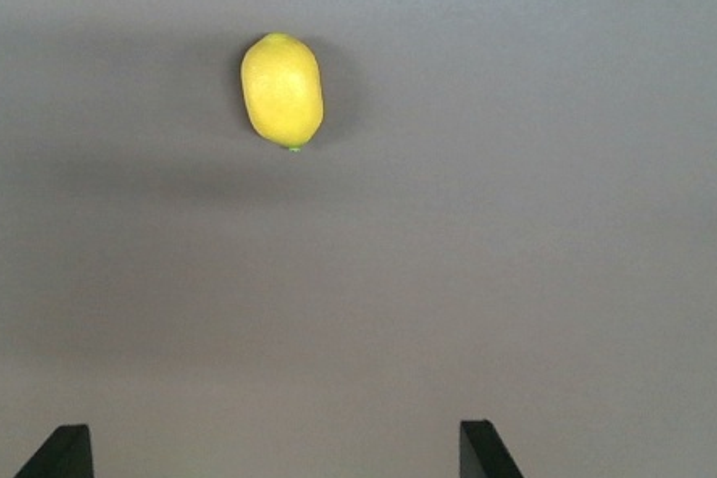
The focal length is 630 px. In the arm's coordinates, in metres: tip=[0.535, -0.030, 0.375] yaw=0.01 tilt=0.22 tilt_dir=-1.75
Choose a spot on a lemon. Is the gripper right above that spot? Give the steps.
Lemon: pixel (280, 67)
Where the gripper would land: (319, 129)
Offset right in the image ≈ -0.026 m
Offset up in the image ≈ 0.057 m
Image right, in the arm's axes = (cos(yaw), sin(yaw)) = (cos(0.01), sin(0.01)) = (1.000, 0.010)
Image up, in the arm's axes = (-sin(yaw), cos(yaw)) = (-0.010, 1.000)
Move = offset right · image right + offset up · image up = -0.026 · (1.000, 0.010) + 0.057 · (-0.010, 1.000) = (-0.027, 0.057) m
Target = tip + move = (0.535, -0.030) + (-0.027, 0.057) = (0.508, 0.027) m
Distance to move = √((-0.027)² + 0.057²) = 0.063 m
Lined up (within 0.02 m)? 0.063 ≥ 0.02, so no
